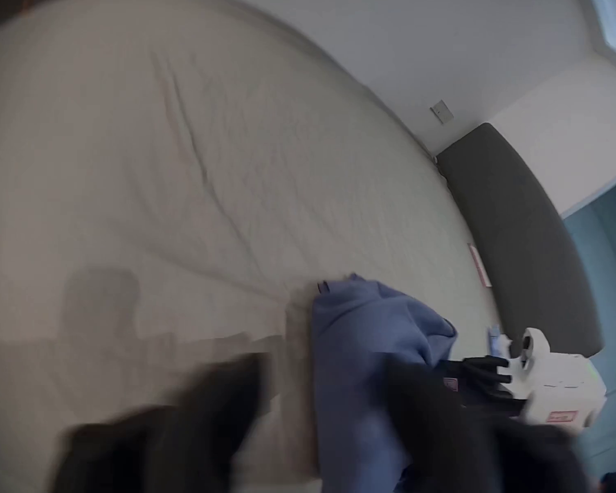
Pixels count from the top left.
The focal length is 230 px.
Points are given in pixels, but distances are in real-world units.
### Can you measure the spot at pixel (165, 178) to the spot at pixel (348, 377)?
182 mm

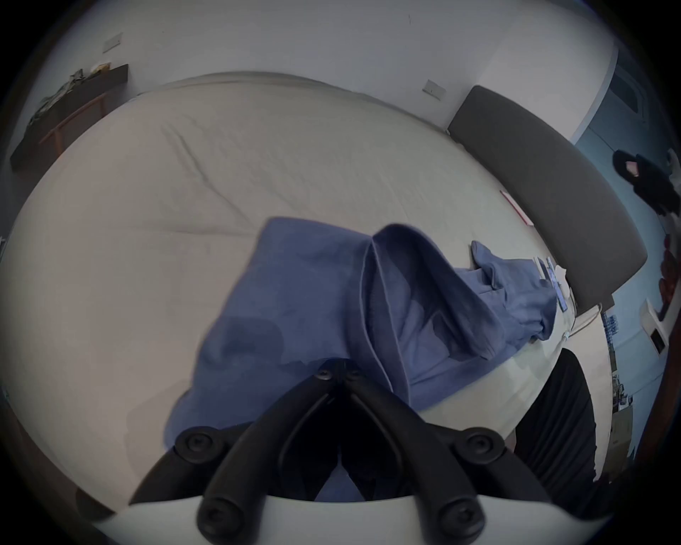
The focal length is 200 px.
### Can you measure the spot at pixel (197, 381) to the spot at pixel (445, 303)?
217 mm

